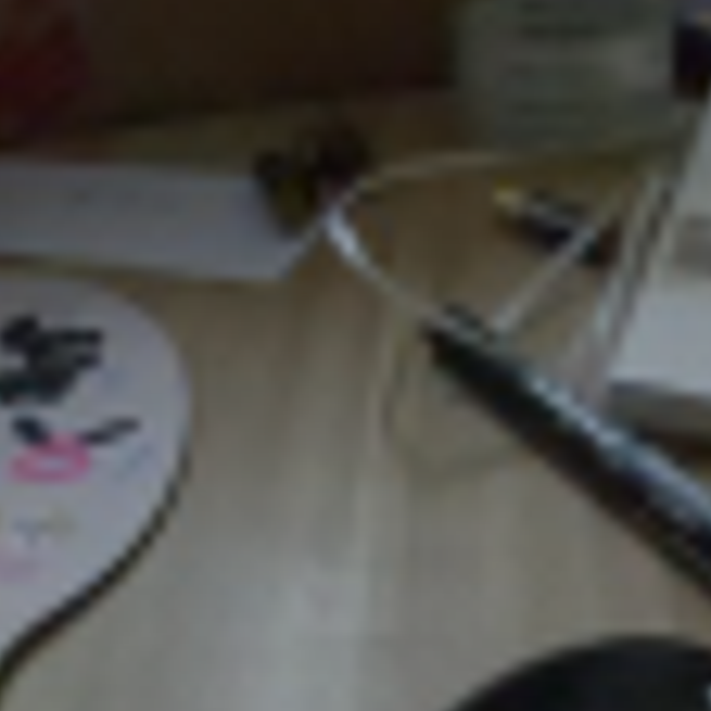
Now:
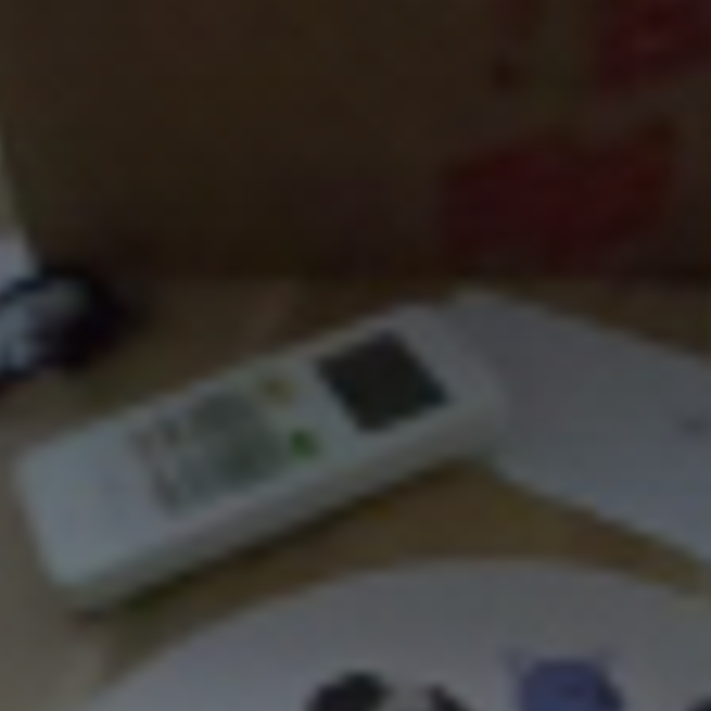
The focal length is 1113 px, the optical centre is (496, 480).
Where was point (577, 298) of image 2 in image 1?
[40, 149]
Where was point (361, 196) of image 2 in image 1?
out of view
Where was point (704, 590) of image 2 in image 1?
[48, 272]
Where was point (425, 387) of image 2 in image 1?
out of view
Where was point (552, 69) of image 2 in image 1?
out of view
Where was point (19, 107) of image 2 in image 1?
out of view
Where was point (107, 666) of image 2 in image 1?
out of view
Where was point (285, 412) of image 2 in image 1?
out of view
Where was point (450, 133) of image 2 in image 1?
out of view
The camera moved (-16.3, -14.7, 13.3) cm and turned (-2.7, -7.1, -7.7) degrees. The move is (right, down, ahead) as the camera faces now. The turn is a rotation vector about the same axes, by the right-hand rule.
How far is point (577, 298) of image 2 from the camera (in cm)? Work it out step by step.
In image 1: (40, 149)
Lens distortion: too large to triangulate
Depth by eye: about 37.6 cm
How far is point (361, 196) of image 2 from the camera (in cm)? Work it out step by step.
In image 1: out of view, so can't triangulate
Depth by eye: about 36.3 cm
